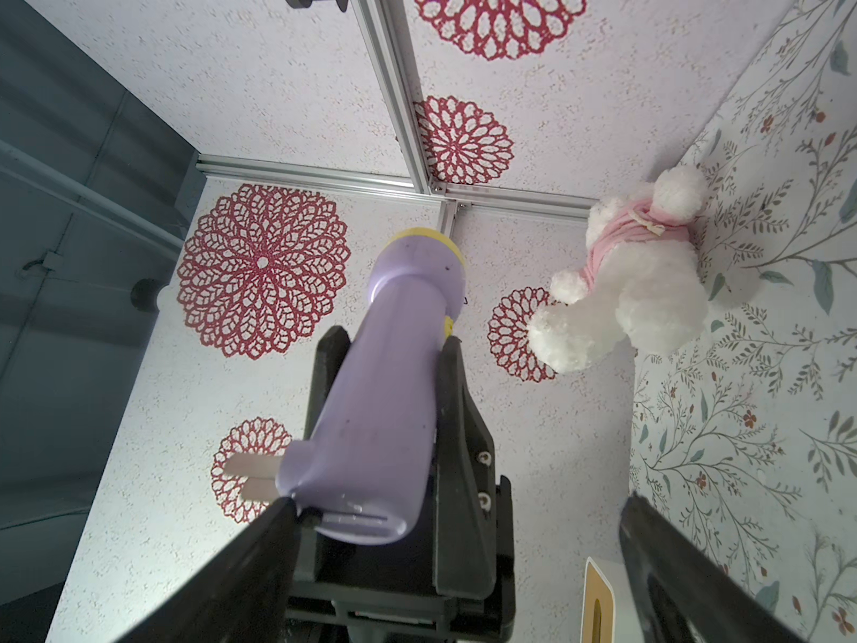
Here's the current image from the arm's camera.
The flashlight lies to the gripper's left.
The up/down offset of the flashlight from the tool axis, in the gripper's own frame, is 0.9 inches up.
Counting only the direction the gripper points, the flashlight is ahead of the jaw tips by 1.1 inches.
